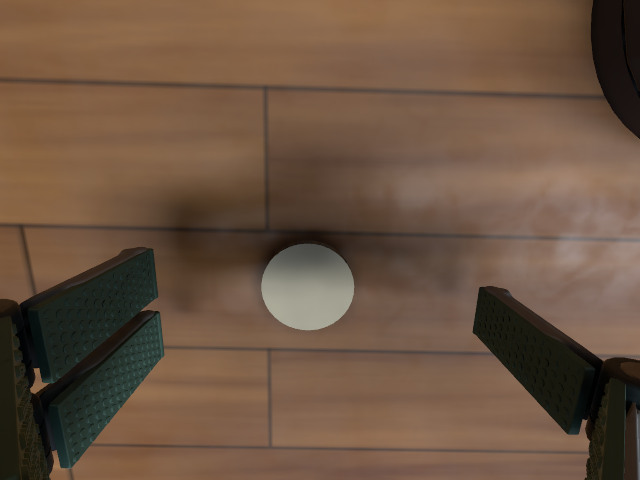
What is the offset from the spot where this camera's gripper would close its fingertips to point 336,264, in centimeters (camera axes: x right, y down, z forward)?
(1.1, -2.0, 2.4)

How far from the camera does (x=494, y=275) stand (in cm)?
20.7

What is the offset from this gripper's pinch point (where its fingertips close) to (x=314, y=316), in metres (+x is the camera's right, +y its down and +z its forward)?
(-0.003, 0.012, 0.032)

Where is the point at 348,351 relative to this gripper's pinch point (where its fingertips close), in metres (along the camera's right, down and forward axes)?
(0.020, 0.039, 0.047)

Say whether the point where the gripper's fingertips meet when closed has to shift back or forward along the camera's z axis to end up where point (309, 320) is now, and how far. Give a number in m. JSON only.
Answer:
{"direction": "forward", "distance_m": 0.033}

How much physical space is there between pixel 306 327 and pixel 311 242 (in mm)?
54

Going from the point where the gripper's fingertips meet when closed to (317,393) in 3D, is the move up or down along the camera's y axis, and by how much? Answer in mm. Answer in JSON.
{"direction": "down", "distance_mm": 71}

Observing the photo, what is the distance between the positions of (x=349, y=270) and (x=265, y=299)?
54mm

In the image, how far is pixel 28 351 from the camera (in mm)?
104

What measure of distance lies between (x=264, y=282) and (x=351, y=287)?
0.172 feet

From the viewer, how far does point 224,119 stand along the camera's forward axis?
7.21 inches

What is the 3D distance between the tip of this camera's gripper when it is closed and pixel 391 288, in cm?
5.9

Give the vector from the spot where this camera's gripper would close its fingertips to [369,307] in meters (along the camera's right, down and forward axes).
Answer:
(0.033, 0.008, 0.039)

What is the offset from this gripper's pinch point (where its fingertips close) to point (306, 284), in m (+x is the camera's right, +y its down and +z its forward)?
(-0.007, -0.008, 0.027)

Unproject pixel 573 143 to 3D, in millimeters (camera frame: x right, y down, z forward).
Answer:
(144, -55, 188)

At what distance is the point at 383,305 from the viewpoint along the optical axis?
212mm

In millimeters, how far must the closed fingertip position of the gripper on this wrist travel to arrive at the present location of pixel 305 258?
34

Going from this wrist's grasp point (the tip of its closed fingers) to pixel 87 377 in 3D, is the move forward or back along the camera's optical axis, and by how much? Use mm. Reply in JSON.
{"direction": "back", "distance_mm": 52}

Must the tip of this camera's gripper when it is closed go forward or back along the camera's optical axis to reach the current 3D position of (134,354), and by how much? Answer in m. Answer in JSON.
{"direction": "back", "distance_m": 0.023}

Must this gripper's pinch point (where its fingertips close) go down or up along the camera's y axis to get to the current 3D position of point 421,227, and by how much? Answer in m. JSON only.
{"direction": "up", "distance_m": 0.042}
